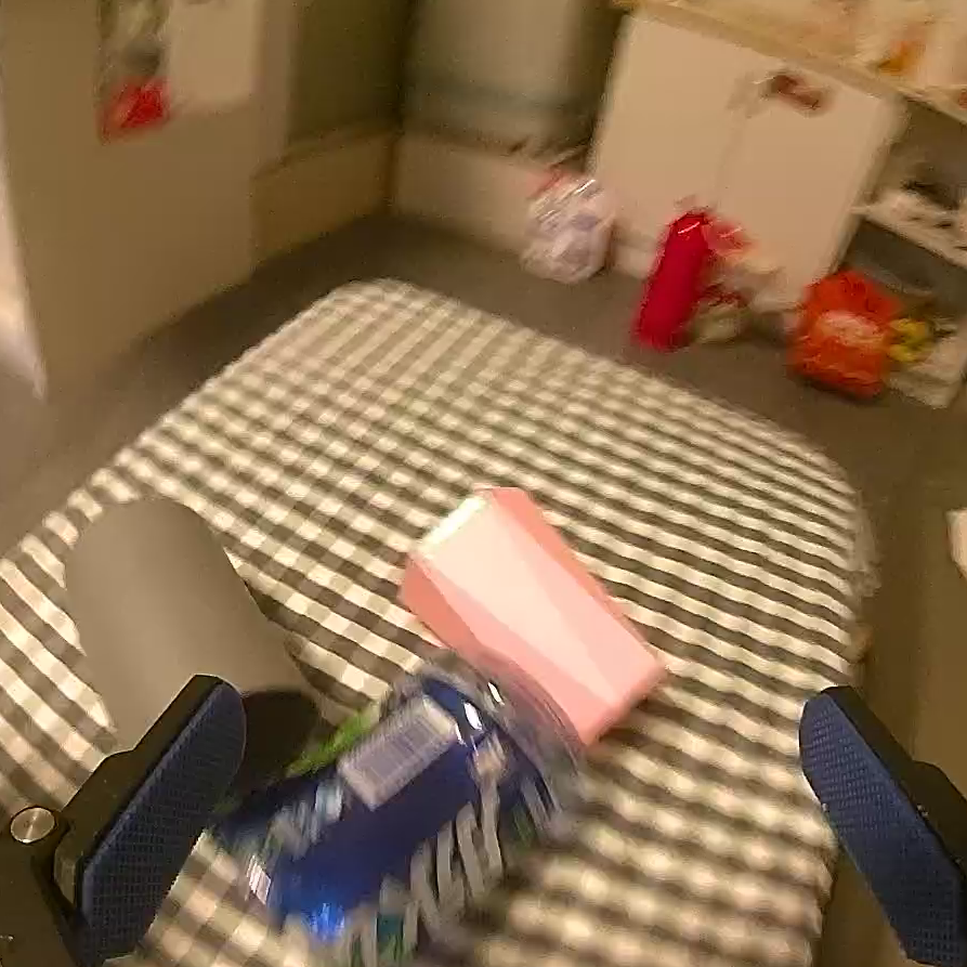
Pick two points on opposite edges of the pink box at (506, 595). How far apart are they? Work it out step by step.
Real size ≈ 9.8 cm
Endpoints: (440, 523), (620, 718)
Size in the image = √((620 − 440)² + (718 − 523)²) = 265 px
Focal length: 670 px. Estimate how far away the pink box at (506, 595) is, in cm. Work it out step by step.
Depth = focal length × real size ÷ size in the image = 670 × 9.8 ÷ 265 = 24.8 cm
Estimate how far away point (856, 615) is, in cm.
34.5
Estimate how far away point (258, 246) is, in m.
1.482
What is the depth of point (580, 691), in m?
0.225
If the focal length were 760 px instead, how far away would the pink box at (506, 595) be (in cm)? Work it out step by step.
Depth = focal length × real size ÷ size in the image = 760 × 9.8 ÷ 265 = 28.1 cm
